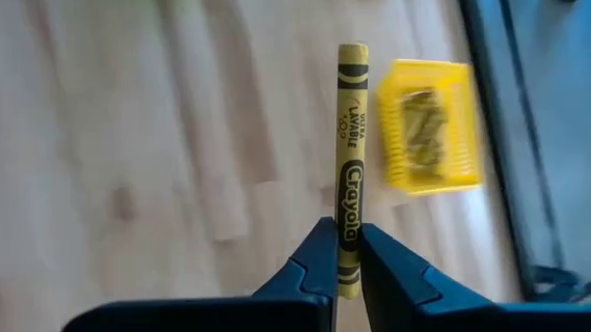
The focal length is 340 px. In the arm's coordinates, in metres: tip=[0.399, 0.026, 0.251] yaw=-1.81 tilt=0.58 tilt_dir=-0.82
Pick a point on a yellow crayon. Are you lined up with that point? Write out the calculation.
Yellow crayon: pixel (353, 52)
Going straight down, the gripper lands at: (249, 222)
Offset right in the picture ≈ -0.012 m, ignoring height (the point only appears right of the landing spot because of the viewpoint)
Offset up in the picture ≈ 0.049 m
Picture right, in the arm's axes = (cos(yaw), sin(yaw)) = (cos(-1.81), sin(-1.81)) = (-0.237, -0.972)
Picture up, in the arm's axes = (-sin(yaw), cos(yaw)) = (0.972, -0.237)
Move = offset right · picture right + offset up · picture up = -0.012 · (-0.237, -0.972) + 0.049 · (0.972, -0.237) = (0.050, 0.000) m
Target = tip + move = (0.399, 0.026) + (0.050, 0.000) = (0.449, 0.026) m
Distance to move = √(0.050² + 0.000²) = 0.050 m
Lined up (within 0.02 m)? 0.050 ≥ 0.02, so no
